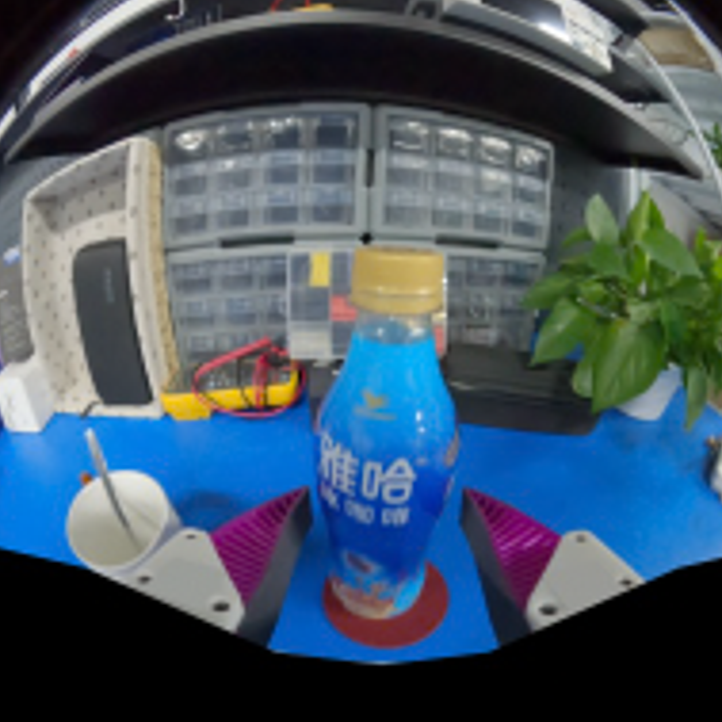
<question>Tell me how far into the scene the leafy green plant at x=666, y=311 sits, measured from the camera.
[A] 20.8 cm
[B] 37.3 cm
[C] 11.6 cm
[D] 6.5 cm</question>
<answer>[A]</answer>
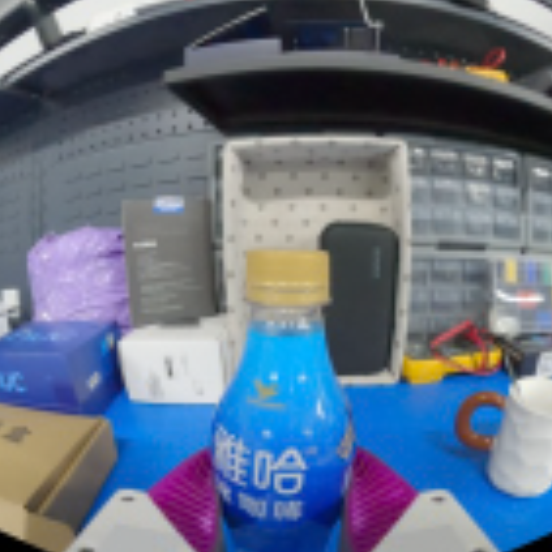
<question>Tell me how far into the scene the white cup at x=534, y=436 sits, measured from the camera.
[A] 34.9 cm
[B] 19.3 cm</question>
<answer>[B]</answer>
